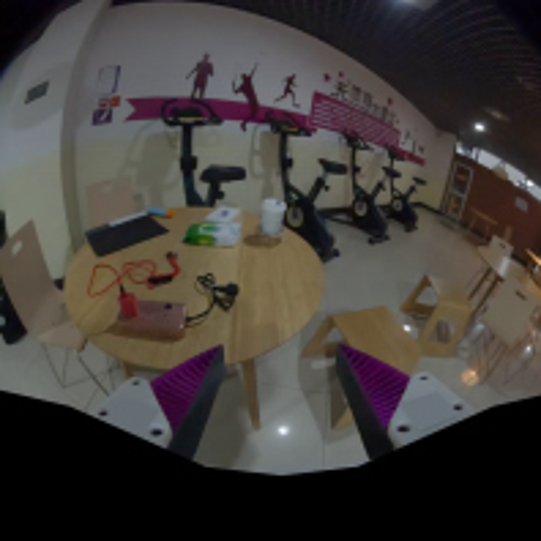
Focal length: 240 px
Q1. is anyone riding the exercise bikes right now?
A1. No, the bikes are all empty.

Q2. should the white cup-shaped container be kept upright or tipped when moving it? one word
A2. Upright

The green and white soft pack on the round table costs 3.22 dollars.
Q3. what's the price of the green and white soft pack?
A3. It costs 3.22 dollars.

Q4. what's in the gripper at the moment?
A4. nothing, it's empty

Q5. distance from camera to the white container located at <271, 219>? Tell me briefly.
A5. About 84 cm from the camera.

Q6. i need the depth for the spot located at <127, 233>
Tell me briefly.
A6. Roughly 80 cm from the viewpoint.

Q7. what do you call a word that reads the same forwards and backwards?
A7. It's called a palindrome.

